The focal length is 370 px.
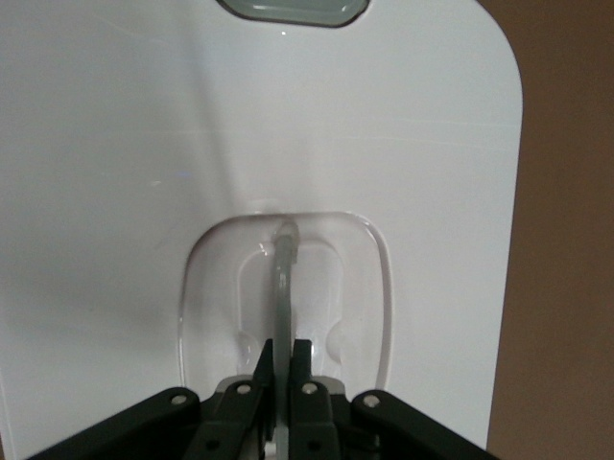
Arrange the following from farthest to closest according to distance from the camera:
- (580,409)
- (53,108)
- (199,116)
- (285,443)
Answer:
(580,409)
(199,116)
(53,108)
(285,443)

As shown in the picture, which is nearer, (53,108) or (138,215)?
(138,215)

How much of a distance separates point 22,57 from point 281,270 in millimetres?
145

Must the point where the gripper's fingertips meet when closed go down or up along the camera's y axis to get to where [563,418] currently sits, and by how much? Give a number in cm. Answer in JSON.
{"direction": "down", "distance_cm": 14.7}

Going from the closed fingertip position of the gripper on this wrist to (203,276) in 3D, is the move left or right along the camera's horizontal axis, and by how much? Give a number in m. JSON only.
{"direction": "left", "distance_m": 0.033}

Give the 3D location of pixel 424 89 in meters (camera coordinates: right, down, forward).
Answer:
(0.073, -0.092, 0.235)

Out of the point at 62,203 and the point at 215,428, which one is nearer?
the point at 215,428

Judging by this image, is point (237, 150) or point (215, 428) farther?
point (237, 150)

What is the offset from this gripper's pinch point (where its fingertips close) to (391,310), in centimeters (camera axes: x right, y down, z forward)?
(5.0, -2.6, 1.5)

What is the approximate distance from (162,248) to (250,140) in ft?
0.320

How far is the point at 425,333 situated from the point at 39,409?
24.1cm

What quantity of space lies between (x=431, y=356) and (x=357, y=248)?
158 millimetres

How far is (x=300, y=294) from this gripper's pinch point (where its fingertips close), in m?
0.036

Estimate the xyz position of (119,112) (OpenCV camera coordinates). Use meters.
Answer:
(-0.094, -0.060, 0.183)

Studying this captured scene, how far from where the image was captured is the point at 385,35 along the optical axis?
0.221 meters

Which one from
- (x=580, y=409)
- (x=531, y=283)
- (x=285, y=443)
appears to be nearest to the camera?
(x=285, y=443)

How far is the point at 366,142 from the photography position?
23.3 cm

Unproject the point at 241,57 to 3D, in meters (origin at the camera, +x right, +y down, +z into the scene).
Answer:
(-0.038, -0.099, 0.206)

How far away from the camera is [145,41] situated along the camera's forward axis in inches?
7.15

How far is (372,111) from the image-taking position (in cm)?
23.0

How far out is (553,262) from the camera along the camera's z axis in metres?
0.378

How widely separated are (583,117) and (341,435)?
39.8 centimetres

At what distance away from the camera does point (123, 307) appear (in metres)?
0.142

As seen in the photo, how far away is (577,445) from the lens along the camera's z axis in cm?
43.0

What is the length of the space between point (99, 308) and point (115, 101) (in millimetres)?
103

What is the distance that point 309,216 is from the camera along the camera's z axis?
6.53 inches

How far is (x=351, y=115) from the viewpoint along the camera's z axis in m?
0.227
